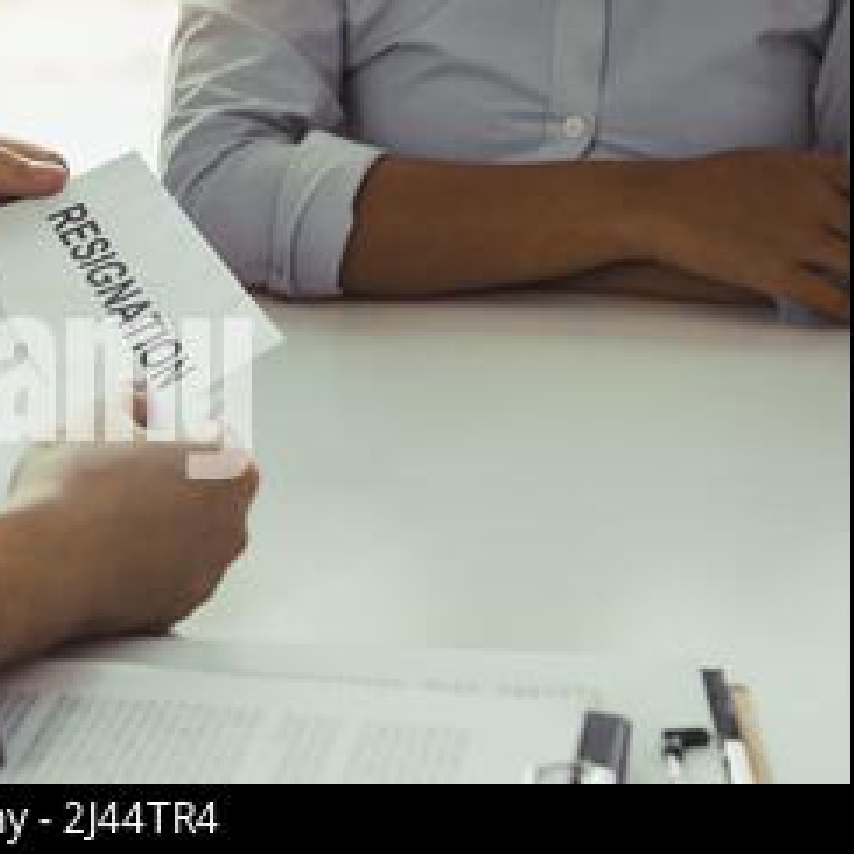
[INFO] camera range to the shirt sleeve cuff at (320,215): 166 cm
